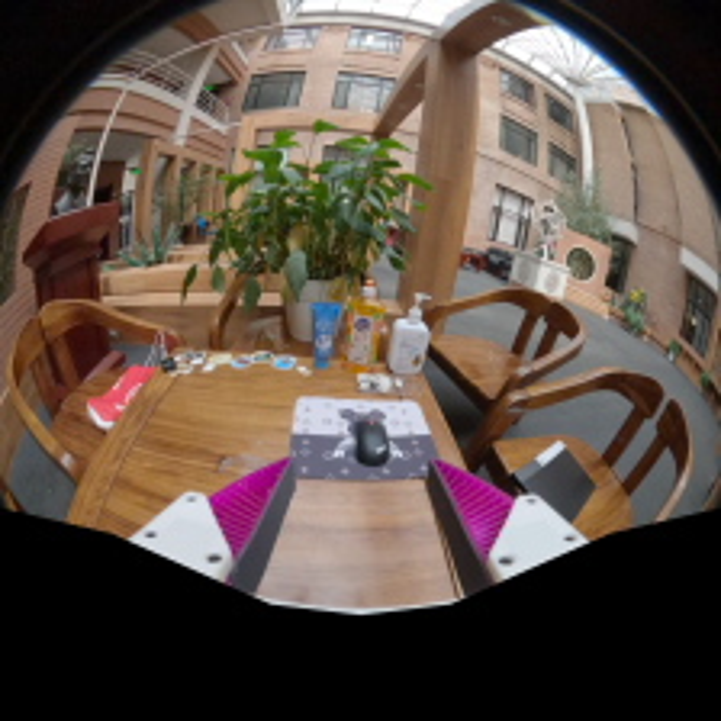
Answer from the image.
**Who's closer to the camera, the spot at pixel (233, 191) or the spot at pixel (358, 358)?**
the spot at pixel (358, 358)

**Now determine: the spot at pixel (374, 452) or the spot at pixel (571, 201), which is farther from the camera?**
the spot at pixel (571, 201)

**In the actual world, the spot at pixel (233, 191) is how far from the spot at pixel (304, 384) (centimetres)?**
85.5 cm

